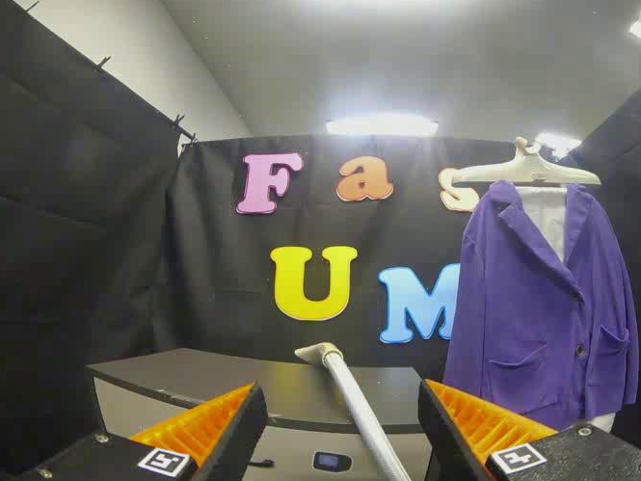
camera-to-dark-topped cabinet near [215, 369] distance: 490 mm
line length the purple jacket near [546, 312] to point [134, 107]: 1447 mm
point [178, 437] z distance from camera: 85 mm
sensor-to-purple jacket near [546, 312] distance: 445 mm
